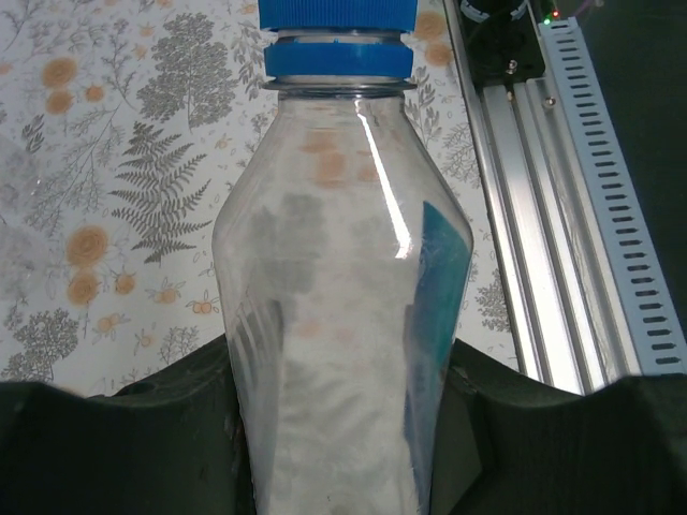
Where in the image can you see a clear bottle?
(341,290)

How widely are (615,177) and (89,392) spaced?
500 millimetres

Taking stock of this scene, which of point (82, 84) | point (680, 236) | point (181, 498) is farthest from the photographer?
point (82, 84)

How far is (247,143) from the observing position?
414 millimetres

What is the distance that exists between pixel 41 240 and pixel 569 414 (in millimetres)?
471

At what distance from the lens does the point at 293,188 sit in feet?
0.25

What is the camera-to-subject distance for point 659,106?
399 mm

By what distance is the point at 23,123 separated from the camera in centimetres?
44.0

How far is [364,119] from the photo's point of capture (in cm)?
7.8

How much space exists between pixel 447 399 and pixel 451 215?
36 mm

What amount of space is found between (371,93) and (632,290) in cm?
36.6

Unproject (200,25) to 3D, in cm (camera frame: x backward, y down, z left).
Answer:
(-46.6, -26.1, 15.6)

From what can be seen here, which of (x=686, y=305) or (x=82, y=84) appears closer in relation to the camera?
(x=686, y=305)

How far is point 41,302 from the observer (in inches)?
14.86

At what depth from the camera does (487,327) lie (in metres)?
0.35

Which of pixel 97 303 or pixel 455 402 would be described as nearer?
pixel 455 402

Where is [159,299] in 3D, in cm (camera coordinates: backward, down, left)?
(-37.1, 3.7, 15.9)

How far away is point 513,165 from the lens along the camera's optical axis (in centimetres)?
38.9
